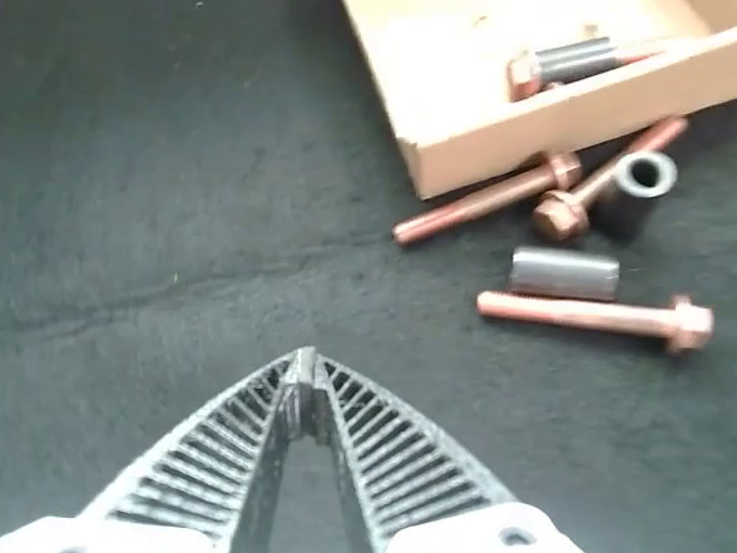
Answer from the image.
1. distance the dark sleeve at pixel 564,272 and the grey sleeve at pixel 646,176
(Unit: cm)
Somewhere around 4 cm.
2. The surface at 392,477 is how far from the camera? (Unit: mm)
I'd estimate 90 mm.
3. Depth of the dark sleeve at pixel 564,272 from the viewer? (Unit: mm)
Approximately 196 mm.
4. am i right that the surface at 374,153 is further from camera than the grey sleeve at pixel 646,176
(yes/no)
yes
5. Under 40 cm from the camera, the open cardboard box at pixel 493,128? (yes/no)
yes
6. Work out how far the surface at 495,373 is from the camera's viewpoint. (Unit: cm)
That's 20 cm.
